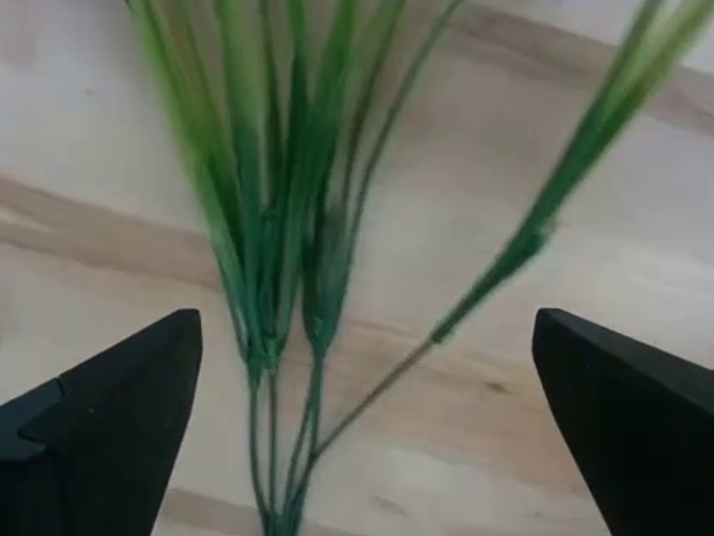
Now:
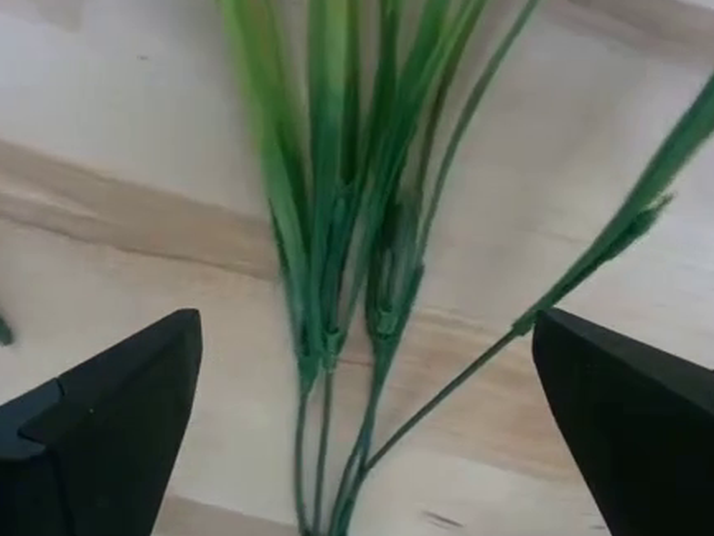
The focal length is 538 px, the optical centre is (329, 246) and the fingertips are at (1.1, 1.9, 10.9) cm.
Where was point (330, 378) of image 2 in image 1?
[274, 377]
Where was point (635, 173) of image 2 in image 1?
[532, 198]
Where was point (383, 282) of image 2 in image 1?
[316, 292]
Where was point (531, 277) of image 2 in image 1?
[452, 288]
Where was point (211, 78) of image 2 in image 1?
[150, 111]
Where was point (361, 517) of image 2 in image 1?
[315, 500]
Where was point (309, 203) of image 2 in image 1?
[241, 222]
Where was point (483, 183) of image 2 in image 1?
[403, 203]
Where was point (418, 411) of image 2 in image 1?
[356, 406]
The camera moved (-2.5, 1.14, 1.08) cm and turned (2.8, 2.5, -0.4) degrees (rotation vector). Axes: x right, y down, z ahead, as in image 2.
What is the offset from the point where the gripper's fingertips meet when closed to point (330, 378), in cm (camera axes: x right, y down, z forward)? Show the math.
In image 1: (274, 377)
Lens distortion: small
Without the rotation = (274, 377) rotated by (-2.8, -2.5, 0.4) degrees = (248, 406)
Parallax in x = 248 - 330 = -82 px
Pixels from centre = 248 - 329 = -81 px
Depth = (focal length * move right - pixels from centre * move ahead) / parallax = (538 * (-2.5) - (-81) * 1.08) / (-82) = (-1345 - (-87.48)) / (-82) = -1257.52 / (-82) = 15.3 cm
Right of the camera = (x - centre x) * depth / focal length = (330 - 329) * 15.3 / 538 = 0.0 cm
Down from the camera = (y - centre y) * depth / focal length = (378 - 246) * 15.3 / 538 = 3.8 cm
Offset = (right, down, depth) - fingertips = (0.0, 3.8, 15.3) - (1.1, 1.9, 10.9) = (-1.1, 1.9, 4.4) cm
Between the fingers? no
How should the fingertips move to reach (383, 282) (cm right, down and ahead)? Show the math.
In image 1: (316, 292)
Lens distortion: small
Without the rotation = (316, 292) rotated by (-2.8, -2.5, 0.4) degrees = (292, 319)
Parallax in x = 292 - 383 = -91 px
Pixels from centre = 292 - 329 = -37 px
Depth = (focal length * move right - pixels from centre * move ahead) / parallax = (538 * (-2.5) - (-37) * 1.08) / (-91) = (-1345 - (-39.96)) / (-91) = -1305.04 / (-91) = 14.3 cm
Right of the camera = (x - centre x) * depth / focal length = (383 - 329) * 14.3 / 538 = 1.4 cm
Down from the camera = (y - centre y) * depth / focal length = (282 - 246) * 14.3 / 538 = 1.0 cm
Offset = (right, down, depth) - fingertips = (1.4, 1.0, 14.3) - (1.1, 1.9, 10.9) = (0.3, -0.9, 3.4) cm
Between the fingers? no
